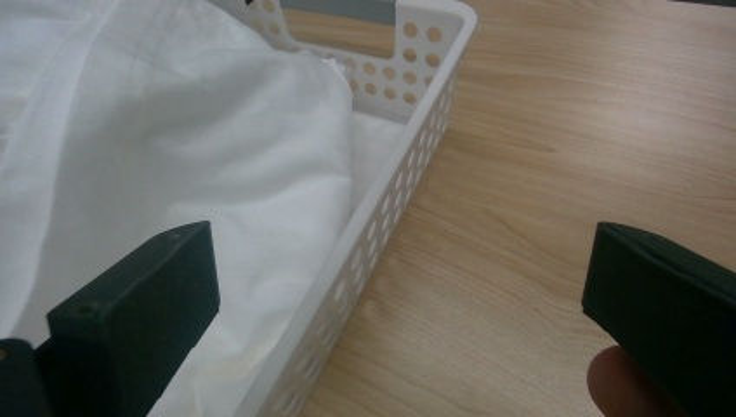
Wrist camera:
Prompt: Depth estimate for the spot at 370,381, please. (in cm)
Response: 16.8 centimetres

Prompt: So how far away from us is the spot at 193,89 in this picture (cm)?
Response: 15.6 centimetres

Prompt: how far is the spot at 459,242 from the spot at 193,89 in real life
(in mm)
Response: 146 millimetres

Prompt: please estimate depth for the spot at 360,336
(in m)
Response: 0.179 metres

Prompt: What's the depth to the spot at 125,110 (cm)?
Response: 13.2 centimetres

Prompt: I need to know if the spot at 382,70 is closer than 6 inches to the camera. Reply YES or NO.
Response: NO

